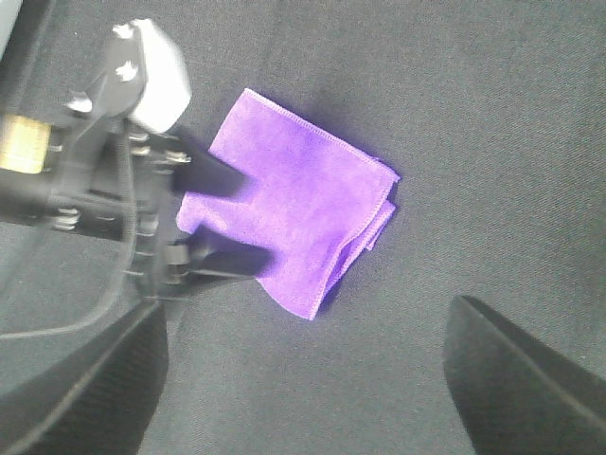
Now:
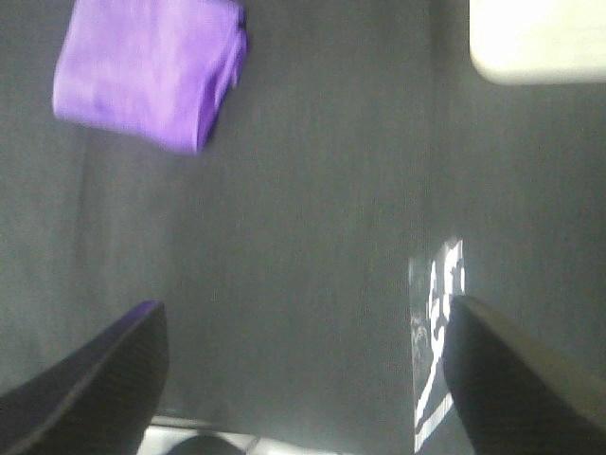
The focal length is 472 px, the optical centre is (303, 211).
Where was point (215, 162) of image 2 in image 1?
[329, 342]
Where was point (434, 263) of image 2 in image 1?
out of view
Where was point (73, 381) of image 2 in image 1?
on the gripper
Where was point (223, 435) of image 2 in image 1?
out of view
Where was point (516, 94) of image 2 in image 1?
out of view
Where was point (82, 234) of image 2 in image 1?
[174, 369]
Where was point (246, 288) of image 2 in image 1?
out of view
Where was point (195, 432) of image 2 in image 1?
out of view
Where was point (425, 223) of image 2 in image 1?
out of view
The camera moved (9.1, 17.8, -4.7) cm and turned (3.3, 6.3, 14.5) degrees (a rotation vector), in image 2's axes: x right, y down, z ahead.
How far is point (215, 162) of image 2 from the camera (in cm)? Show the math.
In image 1: (329, 342)
Lens distortion: small
With the camera's turn undone = (329, 342) rotated by (-3.3, -6.3, -14.5) degrees = (313, 367)
Shift in y = 367 - 162 = 205 px
Pixels from centre = 367 - 211 = 156 px
Depth = (focal length * move down - pixels from centre * move ahead) / shift = (472 * 17.8 - 156 * (-4.7)) / 205 = (8401.6 - (-733.2)) / 205 = 9134.8 / 205 = 44.6 cm
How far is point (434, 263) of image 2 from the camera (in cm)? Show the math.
In image 1: out of view, so can't triangulate
Depth ≈ 40.3 cm
